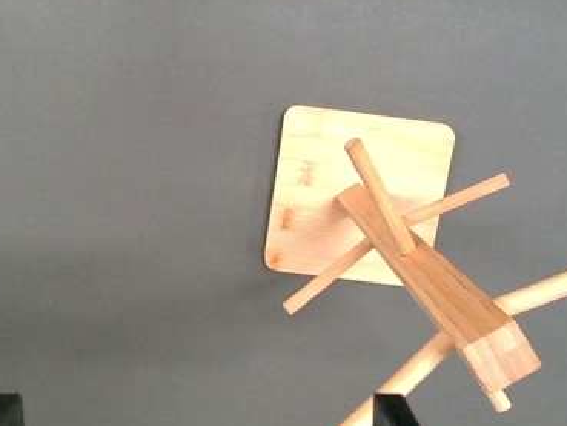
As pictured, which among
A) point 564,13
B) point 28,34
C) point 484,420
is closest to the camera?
point 28,34

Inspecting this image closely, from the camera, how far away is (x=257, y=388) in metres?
0.619

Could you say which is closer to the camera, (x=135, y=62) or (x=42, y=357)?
(x=135, y=62)

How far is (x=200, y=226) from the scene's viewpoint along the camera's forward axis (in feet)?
1.894

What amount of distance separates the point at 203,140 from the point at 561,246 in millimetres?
366

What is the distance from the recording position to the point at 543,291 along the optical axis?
276 mm

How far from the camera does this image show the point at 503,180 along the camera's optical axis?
45.3 cm

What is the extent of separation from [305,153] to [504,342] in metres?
0.334

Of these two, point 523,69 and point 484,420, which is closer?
point 523,69

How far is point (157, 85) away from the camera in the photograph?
545mm

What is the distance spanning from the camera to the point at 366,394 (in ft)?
2.068

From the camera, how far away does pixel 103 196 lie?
56.3cm

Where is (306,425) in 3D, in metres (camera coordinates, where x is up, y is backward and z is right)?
(-0.223, -0.632, 0.023)

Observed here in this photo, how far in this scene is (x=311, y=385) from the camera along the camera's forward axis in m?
0.623

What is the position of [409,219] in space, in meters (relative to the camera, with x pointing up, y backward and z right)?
(-0.005, -0.501, 0.102)

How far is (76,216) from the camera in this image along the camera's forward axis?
1.855 ft

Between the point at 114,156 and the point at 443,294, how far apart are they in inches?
14.31

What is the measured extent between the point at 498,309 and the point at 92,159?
1.347 ft

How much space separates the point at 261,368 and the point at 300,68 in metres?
0.302

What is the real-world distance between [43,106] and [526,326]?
1.718 ft

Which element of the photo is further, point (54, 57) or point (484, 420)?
point (484, 420)

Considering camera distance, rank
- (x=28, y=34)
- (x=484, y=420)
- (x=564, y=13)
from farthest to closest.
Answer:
1. (x=484, y=420)
2. (x=564, y=13)
3. (x=28, y=34)

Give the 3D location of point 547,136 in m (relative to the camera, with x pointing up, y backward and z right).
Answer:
(0.073, -0.585, 0.248)
